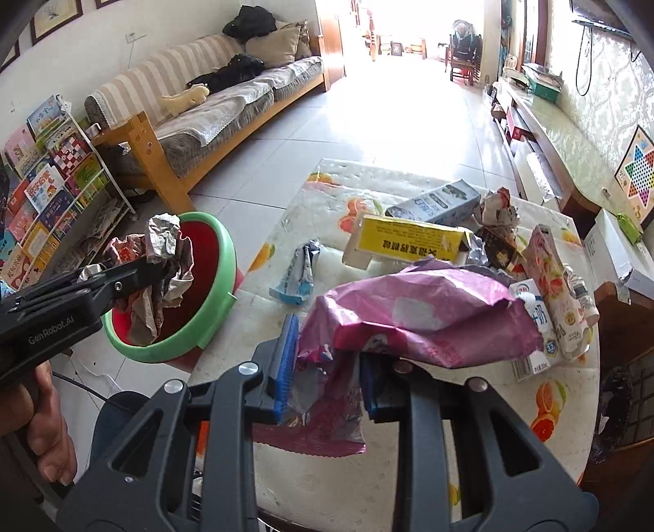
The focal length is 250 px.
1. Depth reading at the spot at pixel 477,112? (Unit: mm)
1611
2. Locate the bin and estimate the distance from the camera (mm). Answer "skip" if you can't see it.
223,266, 292 mm
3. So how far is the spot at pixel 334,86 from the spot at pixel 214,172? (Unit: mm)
1643
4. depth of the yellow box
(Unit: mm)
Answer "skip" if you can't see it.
239
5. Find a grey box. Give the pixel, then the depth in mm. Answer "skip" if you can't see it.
437,203, 317 mm
